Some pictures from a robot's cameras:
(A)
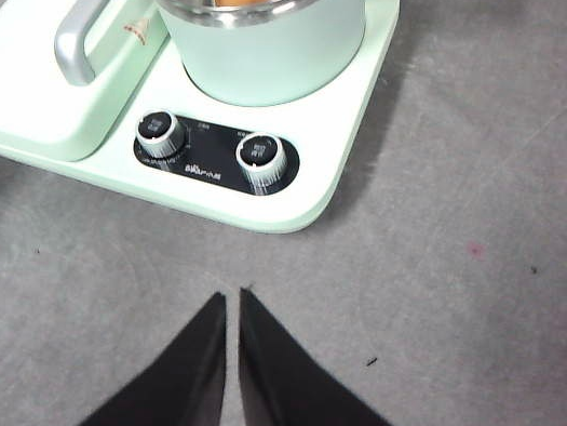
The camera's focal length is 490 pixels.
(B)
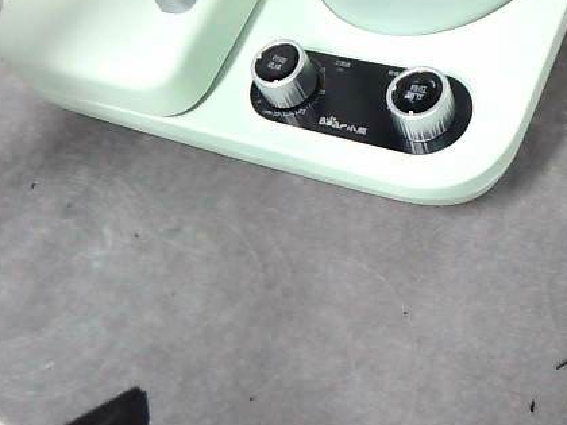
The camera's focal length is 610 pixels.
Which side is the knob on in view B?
right

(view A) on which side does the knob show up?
left

